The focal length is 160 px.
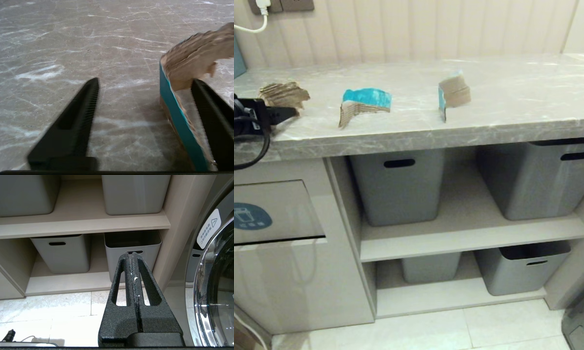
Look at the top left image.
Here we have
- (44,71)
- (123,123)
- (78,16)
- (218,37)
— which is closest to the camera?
(218,37)

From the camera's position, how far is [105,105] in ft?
0.44

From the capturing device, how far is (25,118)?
13.1 centimetres

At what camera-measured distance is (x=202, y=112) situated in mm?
94

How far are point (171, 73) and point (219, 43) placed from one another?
0.115ft

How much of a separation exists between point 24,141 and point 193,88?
5.04 inches

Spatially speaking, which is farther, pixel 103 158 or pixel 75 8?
pixel 75 8

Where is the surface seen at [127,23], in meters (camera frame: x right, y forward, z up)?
(0.014, 0.205, 0.082)

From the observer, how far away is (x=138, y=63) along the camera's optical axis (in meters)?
0.16

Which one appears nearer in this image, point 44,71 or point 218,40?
point 218,40

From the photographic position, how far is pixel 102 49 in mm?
177

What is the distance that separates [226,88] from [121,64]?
0.10 m

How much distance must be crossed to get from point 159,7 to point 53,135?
22.6 cm

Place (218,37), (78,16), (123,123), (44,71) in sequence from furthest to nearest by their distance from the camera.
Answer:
(78,16) > (44,71) > (123,123) > (218,37)

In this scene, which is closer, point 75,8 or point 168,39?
point 168,39

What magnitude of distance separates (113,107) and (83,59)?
6.5cm

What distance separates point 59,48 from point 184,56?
135 millimetres

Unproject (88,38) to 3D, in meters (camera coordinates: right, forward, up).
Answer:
(-0.033, 0.190, 0.057)

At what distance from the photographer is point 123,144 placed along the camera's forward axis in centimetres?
11.3

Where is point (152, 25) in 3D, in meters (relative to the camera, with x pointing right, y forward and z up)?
(0.045, 0.201, 0.080)

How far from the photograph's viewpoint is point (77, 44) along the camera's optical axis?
183 mm

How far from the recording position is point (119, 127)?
121 mm

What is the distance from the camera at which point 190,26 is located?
0.643 feet
